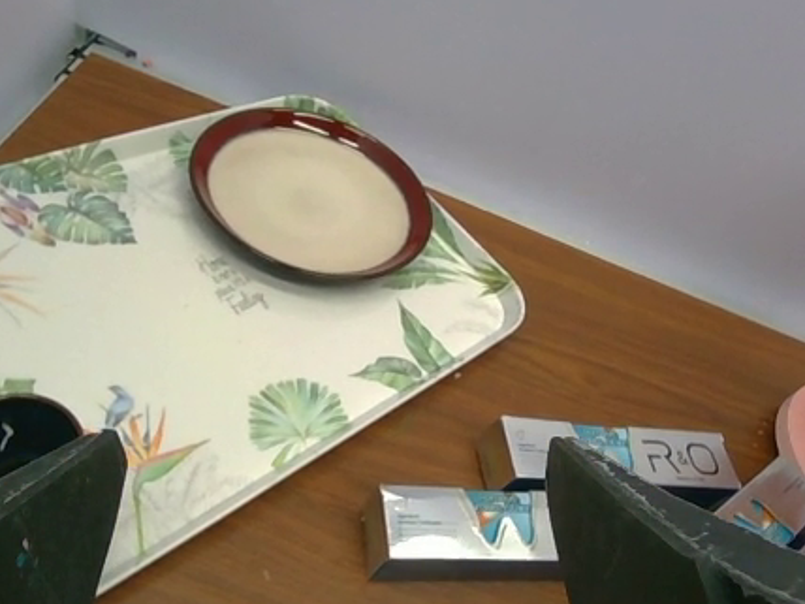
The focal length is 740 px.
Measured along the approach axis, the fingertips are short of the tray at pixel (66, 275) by two hundred eighty-five millimetres.
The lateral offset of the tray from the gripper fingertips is one hundred ninety-nine millimetres left.
